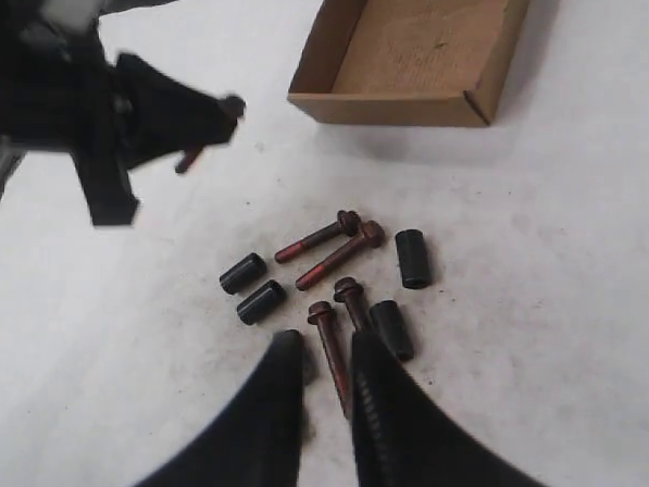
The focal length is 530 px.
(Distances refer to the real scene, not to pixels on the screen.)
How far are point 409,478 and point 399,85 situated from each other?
0.366m

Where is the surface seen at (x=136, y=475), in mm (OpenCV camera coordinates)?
(-140, 172, 407)

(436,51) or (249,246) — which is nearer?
(436,51)

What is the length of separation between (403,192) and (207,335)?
18.9cm

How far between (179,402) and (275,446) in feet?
1.186

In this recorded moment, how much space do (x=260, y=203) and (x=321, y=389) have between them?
16.7cm

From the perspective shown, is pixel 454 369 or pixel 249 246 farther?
pixel 249 246

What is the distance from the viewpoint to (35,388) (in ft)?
1.726

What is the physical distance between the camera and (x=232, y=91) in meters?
0.523

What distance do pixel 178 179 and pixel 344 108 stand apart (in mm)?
208

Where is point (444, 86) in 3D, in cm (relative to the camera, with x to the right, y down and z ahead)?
(8.5, -11.1, 37.3)

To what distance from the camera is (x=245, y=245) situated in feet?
1.417

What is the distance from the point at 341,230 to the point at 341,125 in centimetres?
9.9

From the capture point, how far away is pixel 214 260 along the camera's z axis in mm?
447

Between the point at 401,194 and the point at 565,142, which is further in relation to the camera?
the point at 401,194

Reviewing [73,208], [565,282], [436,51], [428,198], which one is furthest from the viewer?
[73,208]

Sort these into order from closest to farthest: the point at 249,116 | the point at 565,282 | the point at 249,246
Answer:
the point at 565,282
the point at 249,246
the point at 249,116

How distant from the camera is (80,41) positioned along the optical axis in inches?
10.30

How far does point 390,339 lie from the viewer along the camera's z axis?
1.025 feet

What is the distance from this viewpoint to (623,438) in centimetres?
24.4

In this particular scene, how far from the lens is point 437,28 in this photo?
0.396m

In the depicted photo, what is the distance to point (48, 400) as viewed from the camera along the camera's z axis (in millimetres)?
506

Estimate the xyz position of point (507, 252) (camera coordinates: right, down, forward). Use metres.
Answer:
(0.105, 0.005, 0.306)
